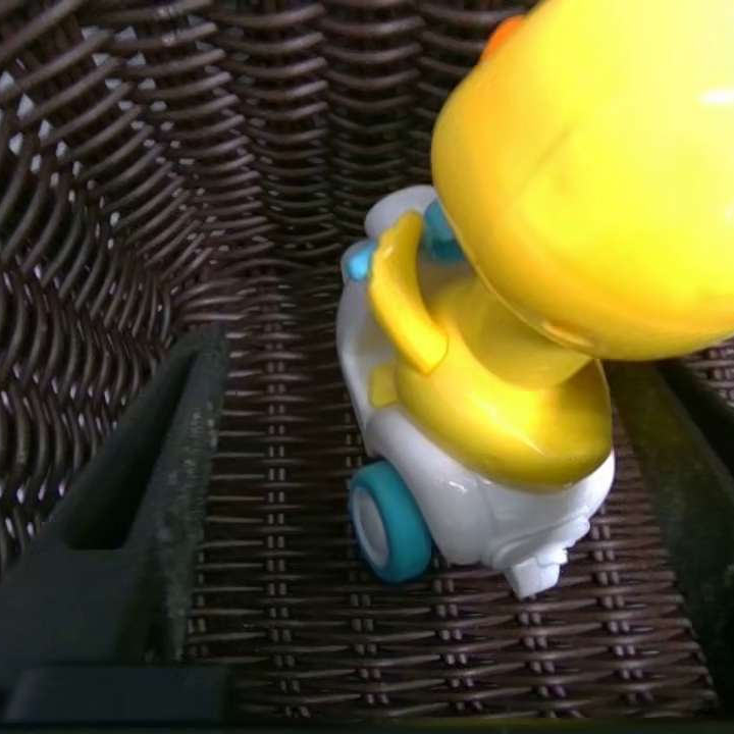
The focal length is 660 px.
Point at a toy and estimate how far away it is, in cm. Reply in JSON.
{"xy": [663, 151], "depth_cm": 7.2}
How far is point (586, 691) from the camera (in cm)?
16.2
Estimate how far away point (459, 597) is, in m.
0.169
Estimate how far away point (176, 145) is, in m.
0.156
